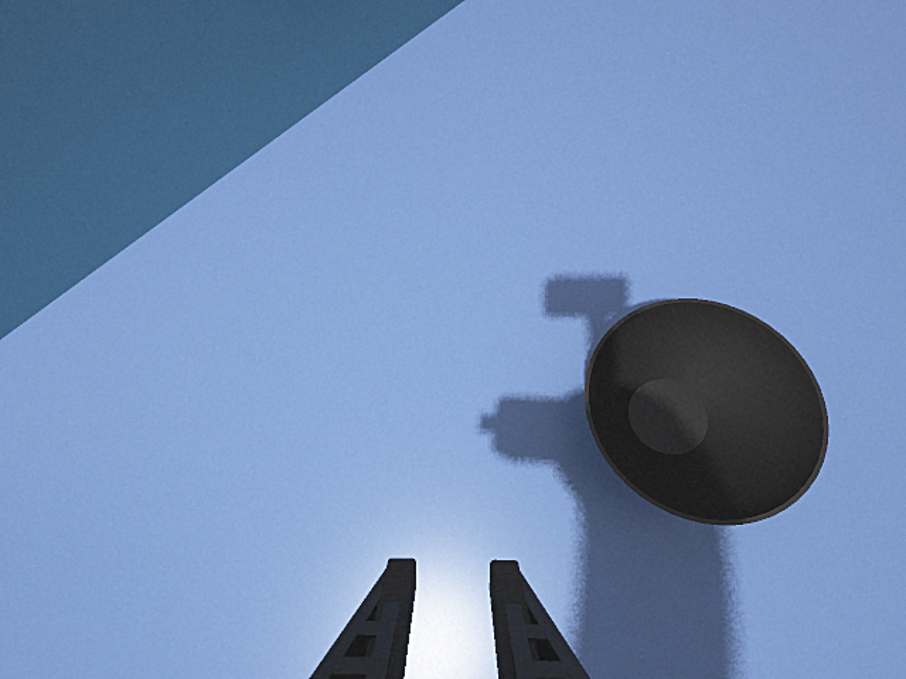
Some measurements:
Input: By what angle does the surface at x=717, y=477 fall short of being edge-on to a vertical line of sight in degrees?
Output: 40
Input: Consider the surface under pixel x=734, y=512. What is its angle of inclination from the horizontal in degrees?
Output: 68
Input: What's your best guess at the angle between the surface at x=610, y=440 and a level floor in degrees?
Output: 56
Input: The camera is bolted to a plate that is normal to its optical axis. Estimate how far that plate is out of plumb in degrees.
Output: 70
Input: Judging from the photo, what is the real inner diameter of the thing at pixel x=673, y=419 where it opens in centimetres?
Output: 12
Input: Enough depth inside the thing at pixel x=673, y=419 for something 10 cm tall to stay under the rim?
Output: nope
